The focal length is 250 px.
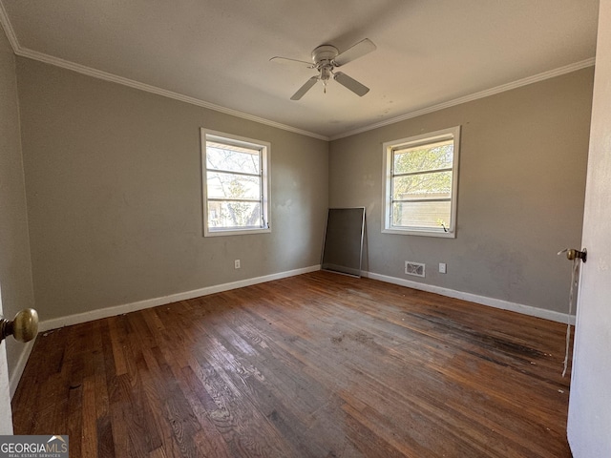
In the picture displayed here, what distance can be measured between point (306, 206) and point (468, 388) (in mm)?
3417

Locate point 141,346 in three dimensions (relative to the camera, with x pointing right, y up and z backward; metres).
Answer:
(-1.38, -0.99, -2.08)

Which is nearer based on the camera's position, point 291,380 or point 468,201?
point 291,380

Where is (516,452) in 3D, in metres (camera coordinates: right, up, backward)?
(0.99, -1.05, -1.17)

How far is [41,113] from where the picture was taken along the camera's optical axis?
7.38ft

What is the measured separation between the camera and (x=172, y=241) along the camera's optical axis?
305cm

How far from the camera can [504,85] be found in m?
2.73

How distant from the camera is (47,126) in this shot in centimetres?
228

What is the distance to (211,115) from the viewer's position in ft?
10.8

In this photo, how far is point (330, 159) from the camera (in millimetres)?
4773

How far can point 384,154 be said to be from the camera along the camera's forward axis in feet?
12.8

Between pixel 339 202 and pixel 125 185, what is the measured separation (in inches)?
128

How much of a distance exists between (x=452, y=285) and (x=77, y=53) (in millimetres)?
4711

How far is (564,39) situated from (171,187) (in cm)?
400

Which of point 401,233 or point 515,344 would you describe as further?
point 401,233

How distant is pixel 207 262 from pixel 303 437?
2558mm

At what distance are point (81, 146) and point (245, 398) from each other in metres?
2.77

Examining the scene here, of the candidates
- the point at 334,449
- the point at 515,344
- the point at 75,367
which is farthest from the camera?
the point at 515,344

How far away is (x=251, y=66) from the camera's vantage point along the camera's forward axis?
7.83 ft

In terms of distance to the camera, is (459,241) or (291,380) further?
(459,241)

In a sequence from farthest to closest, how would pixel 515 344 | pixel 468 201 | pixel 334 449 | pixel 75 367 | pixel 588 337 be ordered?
1. pixel 468 201
2. pixel 515 344
3. pixel 75 367
4. pixel 334 449
5. pixel 588 337

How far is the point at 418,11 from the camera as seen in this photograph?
1.74 metres

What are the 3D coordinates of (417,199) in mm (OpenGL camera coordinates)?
(1649, 428, -3637)
